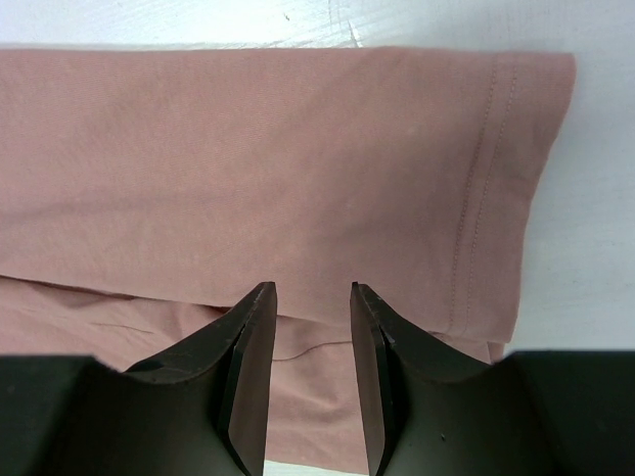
(1) How far is point 149,180 away from the t-shirt at 295,165?
Solution: 7.0 cm
(2) How far is point 408,171 away from point 438,260?
Solution: 4.1 cm
(3) How far is point 100,24 away from point 590,80?
Solution: 19.8 cm
(4) How far is point 457,243 away from point 221,37?
Solution: 13.0 cm
(5) what depth is point 457,243 at
Solution: 17.1 cm
(6) How far does the camera sit from the t-shirt at 295,165?
Solution: 17.5 cm
